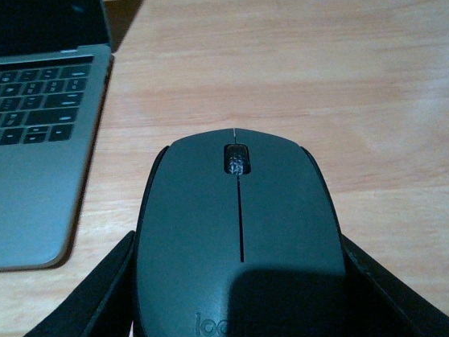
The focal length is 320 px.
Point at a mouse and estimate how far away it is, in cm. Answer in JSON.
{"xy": [239, 278], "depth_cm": 7.5}
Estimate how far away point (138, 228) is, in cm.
8.9
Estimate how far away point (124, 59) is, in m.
0.303
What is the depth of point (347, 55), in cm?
27.8
